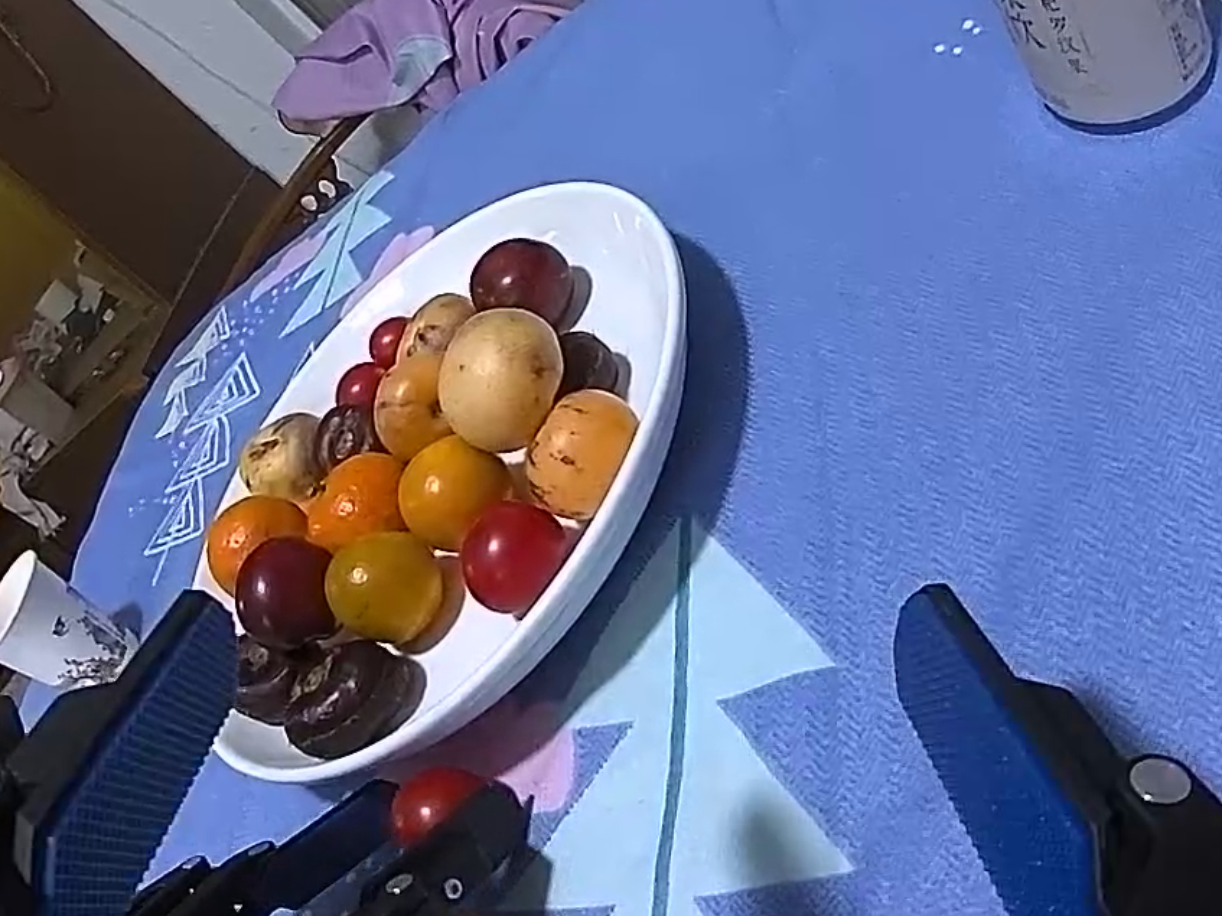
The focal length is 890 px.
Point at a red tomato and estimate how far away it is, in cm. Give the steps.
Pixel: (511, 553)
Edge pixels: (481, 602), (538, 508)
Span in pixels = sqrt((538 - 481)^2 + (602 - 508)^2) = 110 px
Real span: about 3.2 cm
Depth = focal length * real span / span in pixels = 890 * 3.2 / 110 = 25.9 cm
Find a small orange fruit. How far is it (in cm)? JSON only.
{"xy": [247, 514], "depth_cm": 33.4}
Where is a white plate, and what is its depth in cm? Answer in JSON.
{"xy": [600, 227], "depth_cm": 33.3}
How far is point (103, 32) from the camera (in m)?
1.350
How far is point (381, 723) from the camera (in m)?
0.255
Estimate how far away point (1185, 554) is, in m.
0.149
